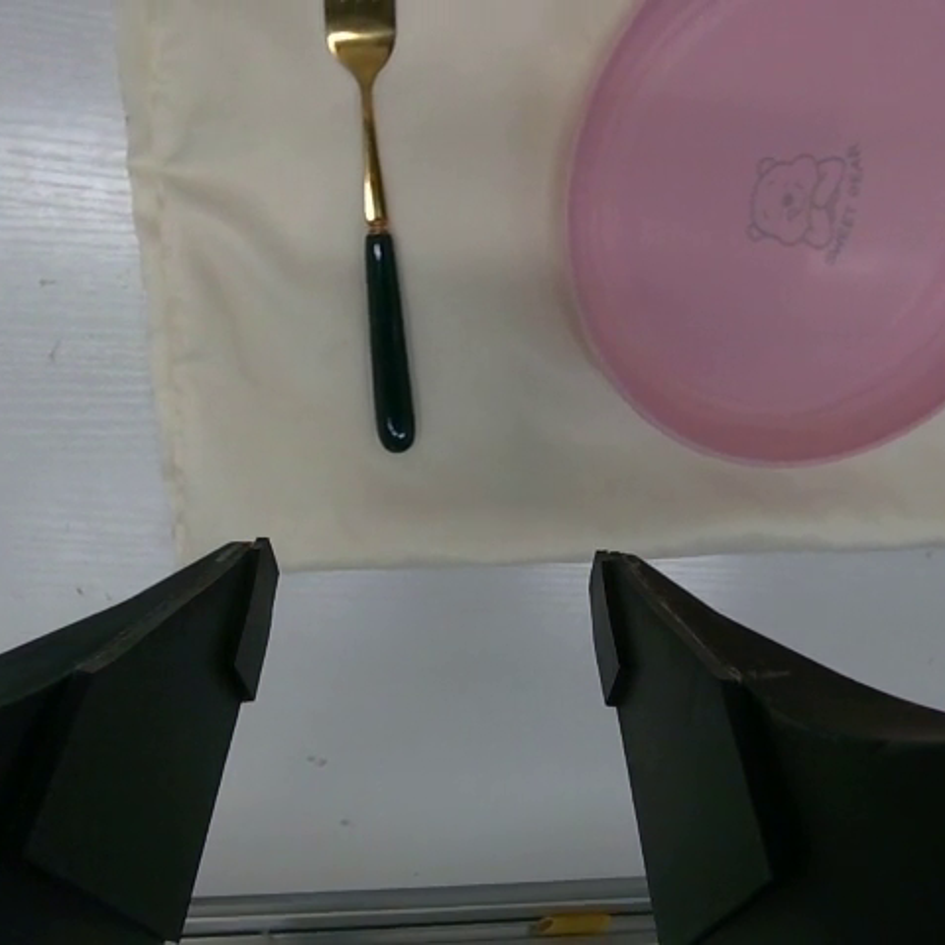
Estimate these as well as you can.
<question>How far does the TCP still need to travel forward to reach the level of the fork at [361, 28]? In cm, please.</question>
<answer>19.8 cm.</answer>
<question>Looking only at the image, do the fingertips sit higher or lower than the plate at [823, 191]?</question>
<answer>Lower.</answer>
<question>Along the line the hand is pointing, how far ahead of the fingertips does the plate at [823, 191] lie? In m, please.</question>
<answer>0.191 m.</answer>
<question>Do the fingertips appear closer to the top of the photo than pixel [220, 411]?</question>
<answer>No.</answer>
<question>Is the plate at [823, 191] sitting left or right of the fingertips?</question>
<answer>Right.</answer>
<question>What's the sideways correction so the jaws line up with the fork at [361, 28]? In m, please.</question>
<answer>0.028 m left.</answer>
